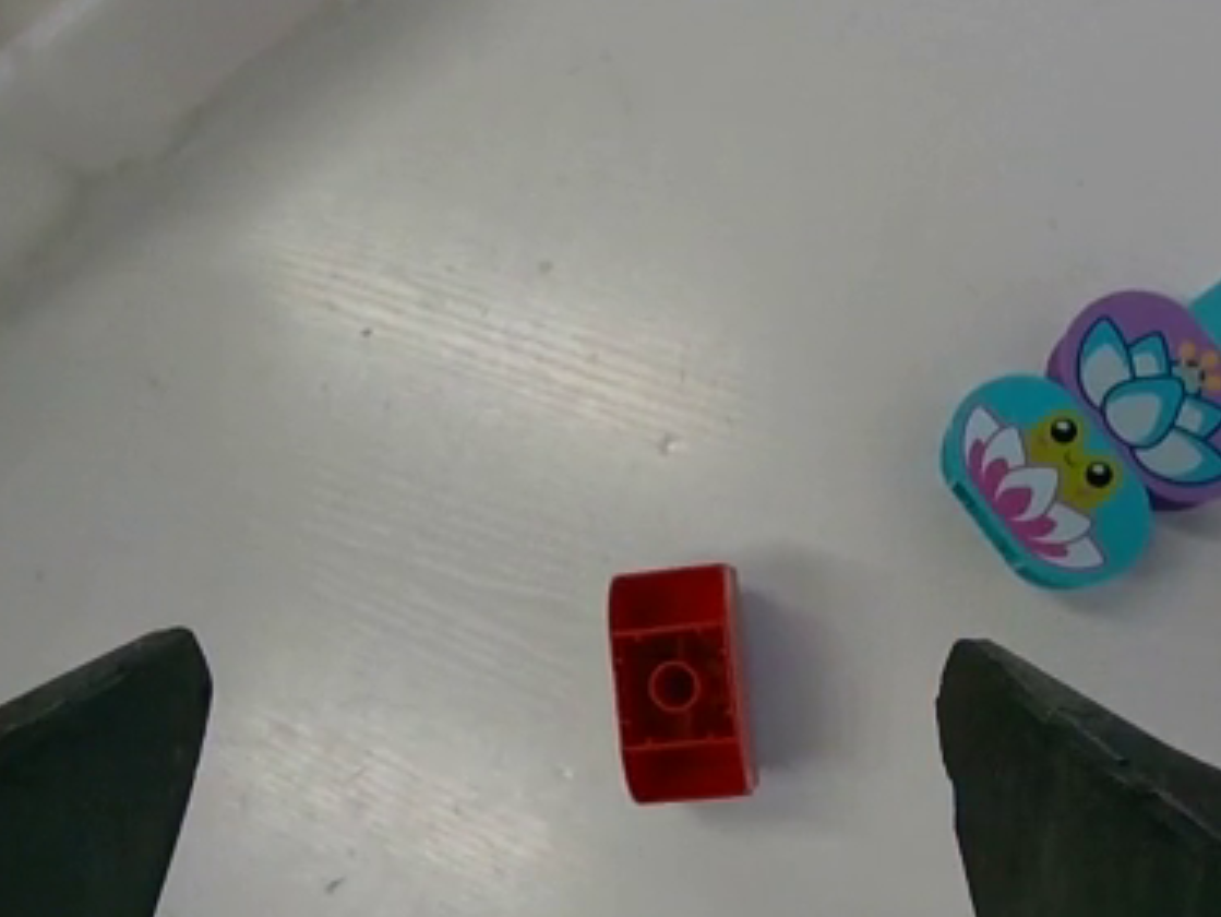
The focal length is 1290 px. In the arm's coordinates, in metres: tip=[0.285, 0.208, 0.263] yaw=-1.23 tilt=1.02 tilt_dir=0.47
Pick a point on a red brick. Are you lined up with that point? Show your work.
Red brick: pixel (682, 686)
Spot straight below the gripper: (774, 674)
Error right in the picture ≈ -0.019 m
Error up in the picture ≈ -0.003 m
Picture right, in the arm's axes = (cos(yaw), sin(yaw)) = (cos(-1.23), sin(-1.23)) = (0.334, -0.942)
Picture up, in the arm's axes = (-sin(yaw), cos(yaw)) = (0.942, 0.334)
Move = error right × picture right + error up × picture up = -0.019 × (0.334, -0.942) + (-0.003) × (0.942, 0.334) = (-0.009, 0.017) m
New position = tip + move = (0.285, 0.208) + (-0.009, 0.017) = (0.276, 0.225) m
Distance to move = √((-0.009)² + 0.017²) = 0.019 m
Lined up (within 0.02 m)? 0.019 < 0.02, so yes
